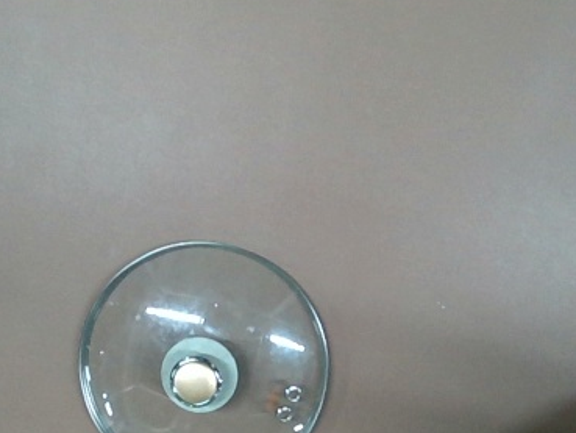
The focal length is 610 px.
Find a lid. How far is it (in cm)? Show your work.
Location: (205, 354)
Opposite edges: (80, 364), (328, 364)
Size in the image = 328 - 80 = 248 px
True size ≈ 24.1 cm
Distance = focal length · true size / size in the image = 610 · 24.1 / 248 = 59.3 cm
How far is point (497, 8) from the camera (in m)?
0.53
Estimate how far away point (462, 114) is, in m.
0.55
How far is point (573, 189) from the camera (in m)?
0.55
